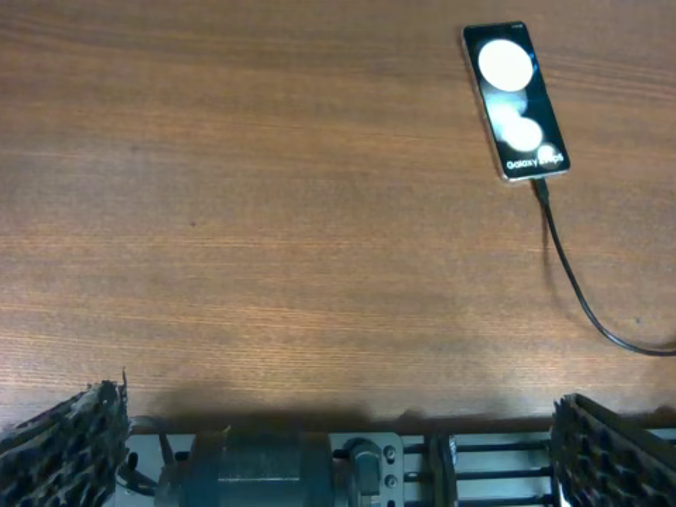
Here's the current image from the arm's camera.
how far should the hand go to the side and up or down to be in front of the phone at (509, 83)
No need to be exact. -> 16 centimetres to the right / 3 centimetres up
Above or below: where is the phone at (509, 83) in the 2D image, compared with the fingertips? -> above
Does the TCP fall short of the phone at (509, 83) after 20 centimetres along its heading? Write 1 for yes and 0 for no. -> 1
